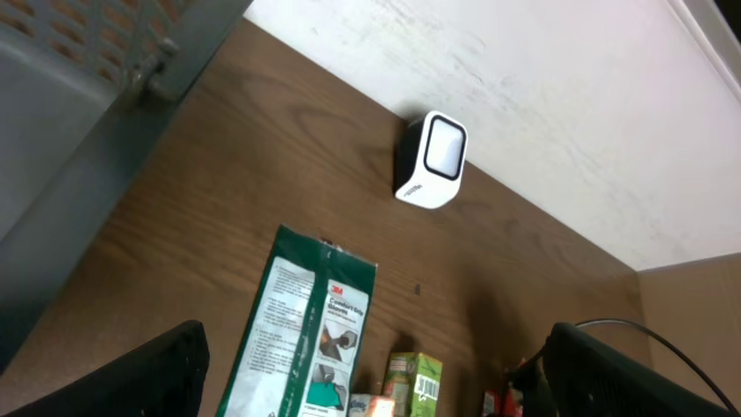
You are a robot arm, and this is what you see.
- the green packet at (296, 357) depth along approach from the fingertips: 8.3in
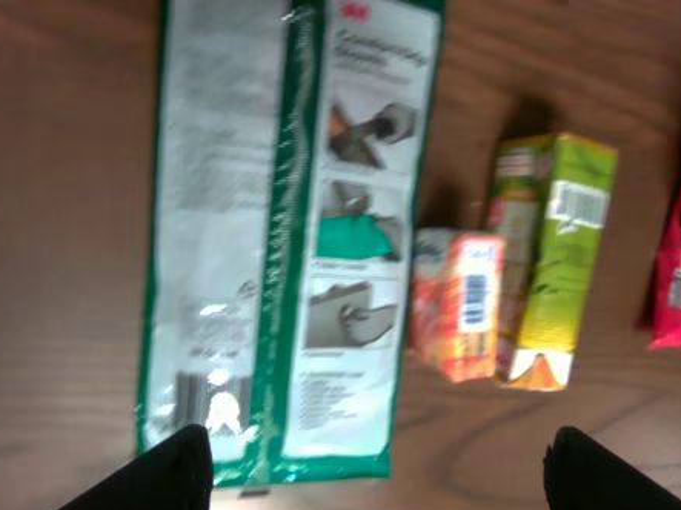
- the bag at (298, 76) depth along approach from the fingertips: 7.3in
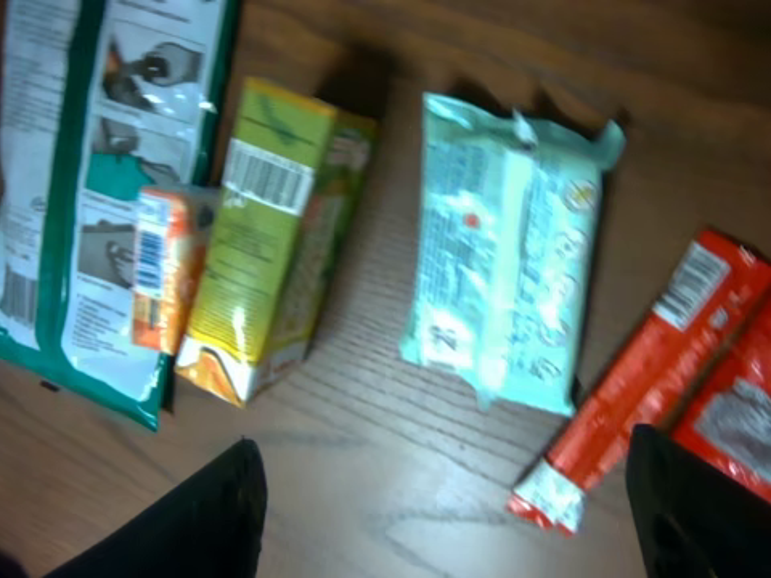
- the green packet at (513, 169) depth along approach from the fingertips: 5.3in
